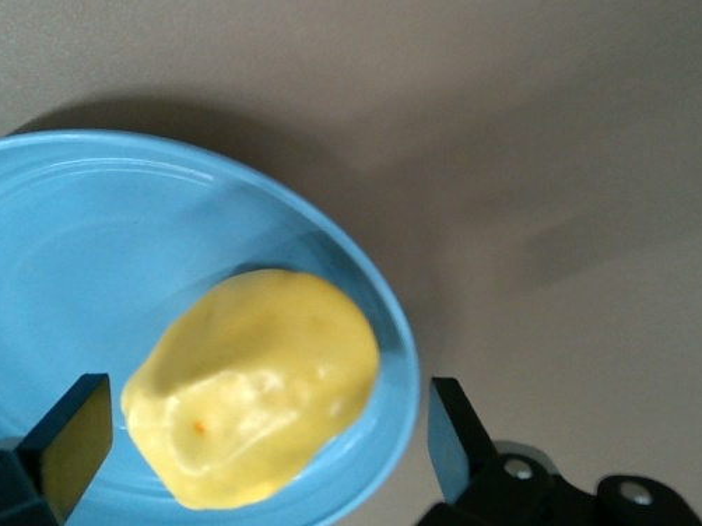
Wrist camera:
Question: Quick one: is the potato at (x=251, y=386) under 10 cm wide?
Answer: Yes.

